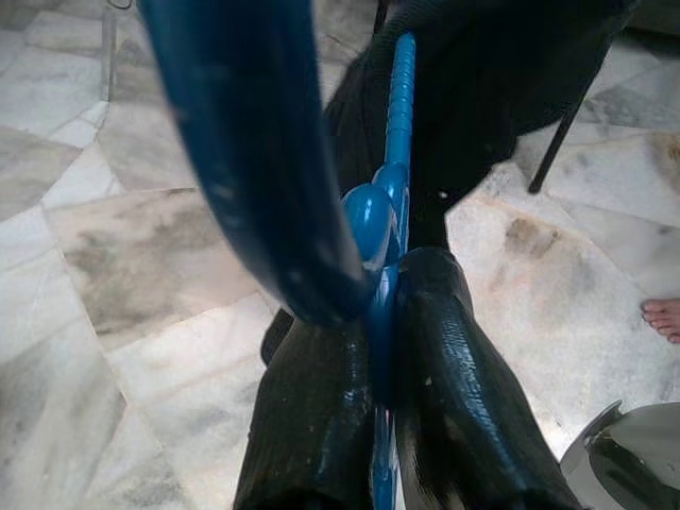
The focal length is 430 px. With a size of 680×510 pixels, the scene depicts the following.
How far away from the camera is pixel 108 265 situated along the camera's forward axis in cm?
86.3

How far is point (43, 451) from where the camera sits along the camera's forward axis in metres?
0.73

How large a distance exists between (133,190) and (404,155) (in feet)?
3.10

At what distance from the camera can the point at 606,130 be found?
99.0cm

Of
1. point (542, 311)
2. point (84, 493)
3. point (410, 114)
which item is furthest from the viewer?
point (542, 311)

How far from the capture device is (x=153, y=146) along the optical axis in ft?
3.20

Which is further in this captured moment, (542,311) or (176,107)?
(542,311)

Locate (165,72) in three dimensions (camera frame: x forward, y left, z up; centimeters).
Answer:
(6.7, 2.7, 2.9)

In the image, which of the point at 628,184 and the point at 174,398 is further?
the point at 628,184

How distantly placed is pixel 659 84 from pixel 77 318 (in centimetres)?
142.2

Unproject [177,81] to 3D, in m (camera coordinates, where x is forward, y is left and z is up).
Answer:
(0.065, 0.025, 0.027)

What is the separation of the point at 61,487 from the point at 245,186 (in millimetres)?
877

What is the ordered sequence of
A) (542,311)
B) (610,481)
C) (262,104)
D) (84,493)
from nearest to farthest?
(262,104) → (610,481) → (84,493) → (542,311)

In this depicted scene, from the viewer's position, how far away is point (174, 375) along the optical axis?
2.553 ft

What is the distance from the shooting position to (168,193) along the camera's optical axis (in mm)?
925

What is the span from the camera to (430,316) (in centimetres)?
7.0

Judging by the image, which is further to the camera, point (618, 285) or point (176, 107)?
point (618, 285)

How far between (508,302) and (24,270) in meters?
0.97

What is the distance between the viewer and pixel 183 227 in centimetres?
89.2

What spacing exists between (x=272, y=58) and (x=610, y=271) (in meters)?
0.97

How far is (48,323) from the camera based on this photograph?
0.82 meters

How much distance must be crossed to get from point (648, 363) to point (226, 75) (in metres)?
0.95

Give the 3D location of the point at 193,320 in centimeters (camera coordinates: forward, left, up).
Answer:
(81.8, 28.0, -12.0)
